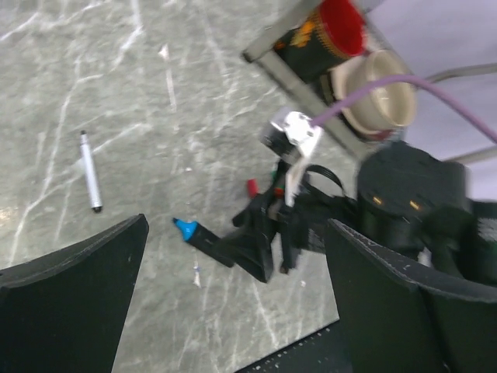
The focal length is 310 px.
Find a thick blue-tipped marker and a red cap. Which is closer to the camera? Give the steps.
Thick blue-tipped marker: at (196, 235), depth: about 35.6 cm
Red cap: at (342, 19), depth: about 47.6 cm
Compare the depths: 35.6 < 47.6
Answer: thick blue-tipped marker
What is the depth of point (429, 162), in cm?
19.8
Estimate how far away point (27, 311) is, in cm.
7.0
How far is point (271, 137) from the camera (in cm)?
25.2
